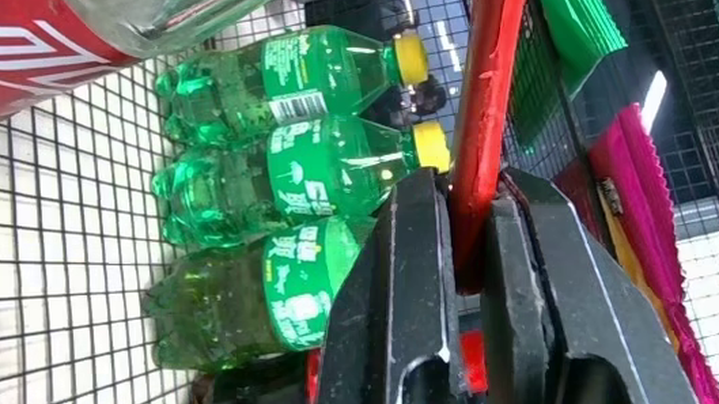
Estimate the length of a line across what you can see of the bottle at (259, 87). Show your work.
True size: about 16.5 cm
Opposite edges: (171, 107), (424, 51)
Size in the image = sqrt((424 - 171)^2 + (107 - 51)^2) = 259 px
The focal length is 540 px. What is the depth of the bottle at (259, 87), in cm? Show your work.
Depth = focal length * true size / size in the image = 540 * 16.5 / 259 = 34.4 cm
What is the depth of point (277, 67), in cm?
33.5
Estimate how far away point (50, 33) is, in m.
0.110
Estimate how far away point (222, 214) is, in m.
0.303
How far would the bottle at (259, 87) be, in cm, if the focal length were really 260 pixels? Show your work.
Depth = focal length * true size / size in the image = 260 * 16.5 / 259 = 16.6 cm
